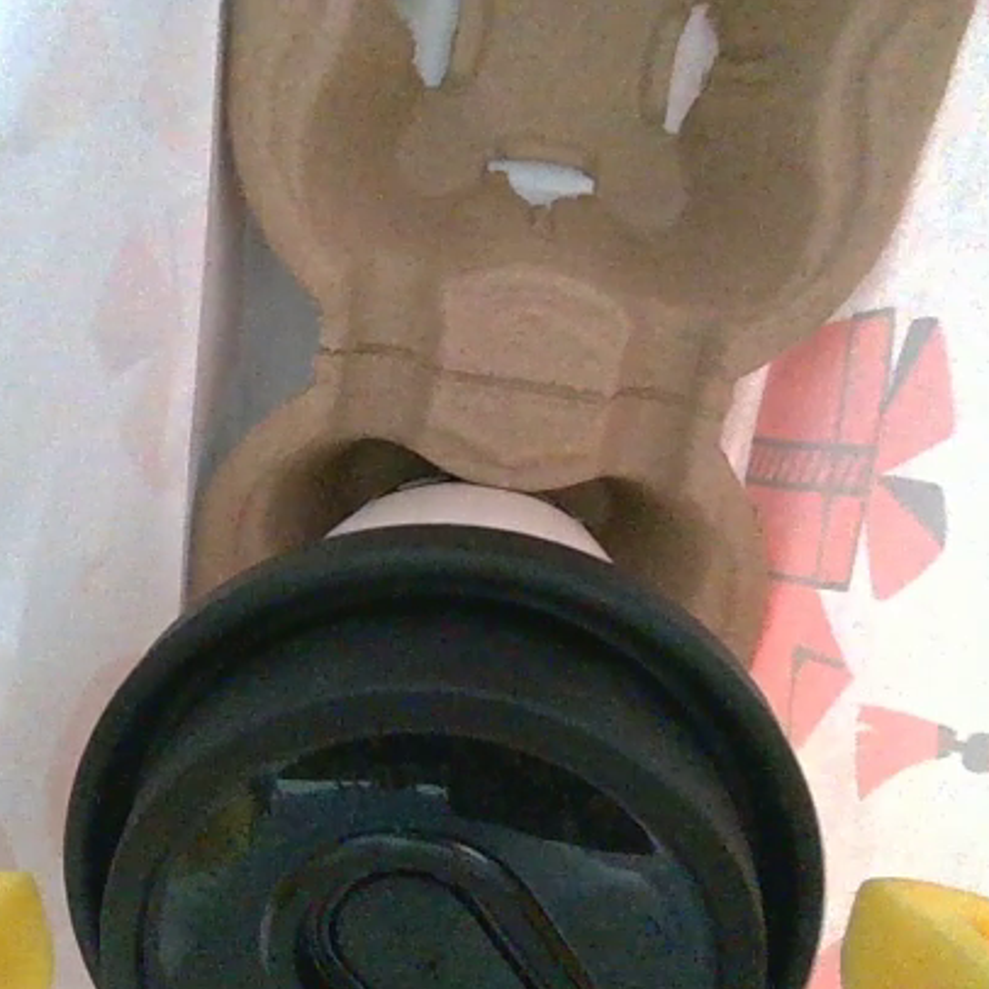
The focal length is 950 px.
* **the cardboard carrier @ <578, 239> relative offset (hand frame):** right by 2.2 cm, up by 5.0 cm and forward by 10.7 cm
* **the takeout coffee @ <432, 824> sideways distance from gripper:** left by 0.1 cm
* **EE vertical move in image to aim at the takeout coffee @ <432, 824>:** up
